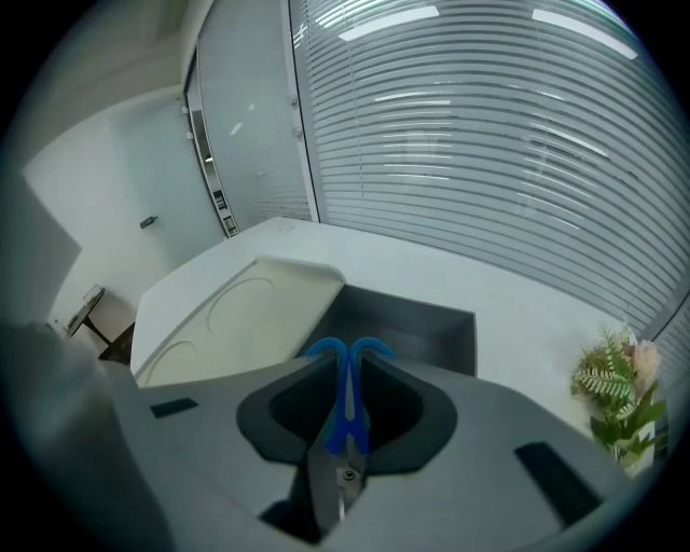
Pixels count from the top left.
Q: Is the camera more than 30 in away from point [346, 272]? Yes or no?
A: no
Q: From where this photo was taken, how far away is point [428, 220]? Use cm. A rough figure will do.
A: roughly 32 cm
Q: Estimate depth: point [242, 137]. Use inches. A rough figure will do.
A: roughly 21 in
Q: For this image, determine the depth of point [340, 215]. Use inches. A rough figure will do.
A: roughly 19 in
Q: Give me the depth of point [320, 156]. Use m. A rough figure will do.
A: roughly 0.40 m
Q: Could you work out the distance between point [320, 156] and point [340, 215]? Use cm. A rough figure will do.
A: roughly 18 cm
